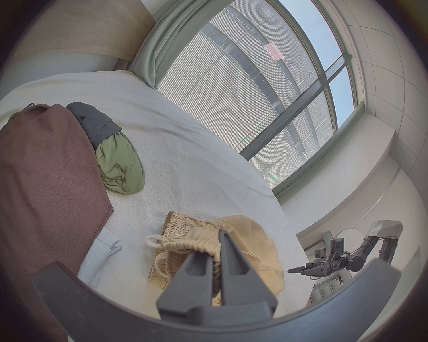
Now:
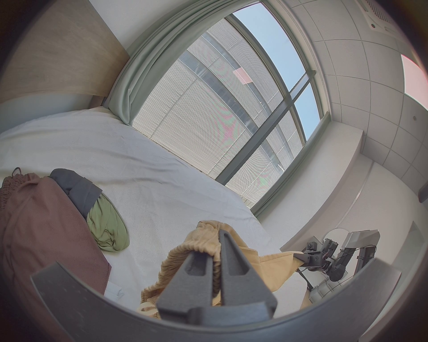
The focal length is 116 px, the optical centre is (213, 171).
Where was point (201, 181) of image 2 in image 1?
[226, 150]
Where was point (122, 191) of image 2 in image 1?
[144, 137]
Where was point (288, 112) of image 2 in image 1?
[321, 94]
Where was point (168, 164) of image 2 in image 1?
[194, 127]
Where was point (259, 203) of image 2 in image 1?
[278, 187]
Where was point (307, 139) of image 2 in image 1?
[339, 127]
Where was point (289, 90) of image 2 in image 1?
[325, 70]
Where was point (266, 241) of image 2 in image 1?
[285, 223]
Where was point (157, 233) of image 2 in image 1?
[177, 184]
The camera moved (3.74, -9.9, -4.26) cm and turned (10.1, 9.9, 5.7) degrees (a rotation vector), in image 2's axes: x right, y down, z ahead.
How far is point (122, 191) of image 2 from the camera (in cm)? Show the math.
Match in image 1: (144, 137)
Lens distortion: too large to triangulate
Depth by eye ≈ 33.6 cm
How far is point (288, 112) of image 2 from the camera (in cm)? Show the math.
Match in image 1: (321, 94)
Lens distortion: too large to triangulate
Depth by eye ≈ 150.8 cm
